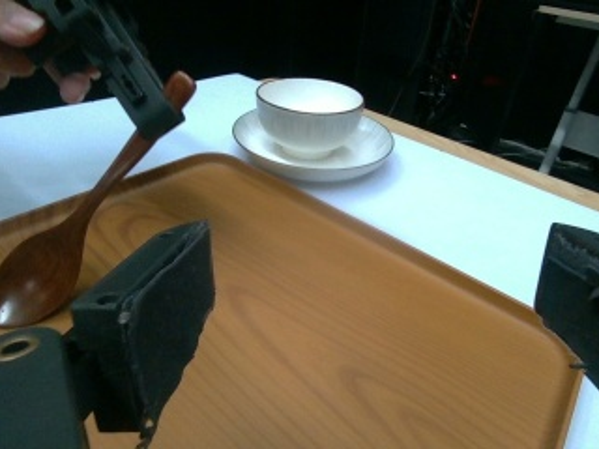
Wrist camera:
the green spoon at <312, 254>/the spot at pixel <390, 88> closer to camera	Not in this picture
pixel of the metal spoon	Not in the image
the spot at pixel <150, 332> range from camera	2.7 inches
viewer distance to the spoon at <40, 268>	10.5 inches
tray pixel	<332, 309>
